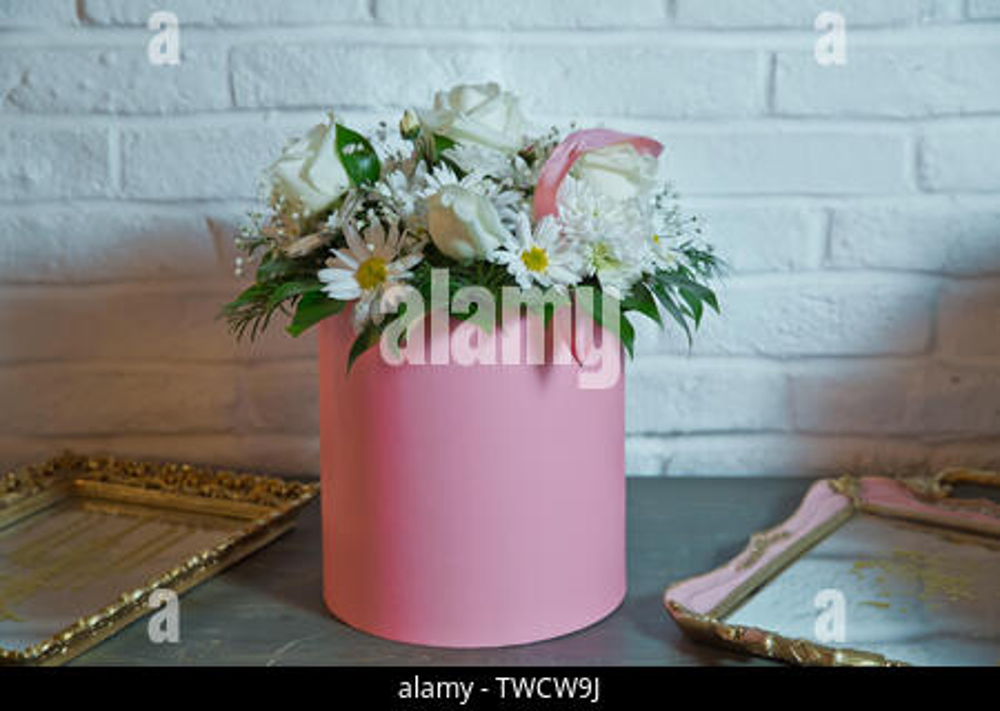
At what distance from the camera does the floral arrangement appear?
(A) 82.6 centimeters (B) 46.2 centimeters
A
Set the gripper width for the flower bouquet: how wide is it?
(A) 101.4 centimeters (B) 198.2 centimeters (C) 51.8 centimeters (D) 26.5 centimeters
D
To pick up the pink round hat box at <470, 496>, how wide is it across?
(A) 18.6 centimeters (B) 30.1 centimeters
A
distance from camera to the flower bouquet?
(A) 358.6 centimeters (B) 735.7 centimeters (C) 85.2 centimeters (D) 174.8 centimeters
C
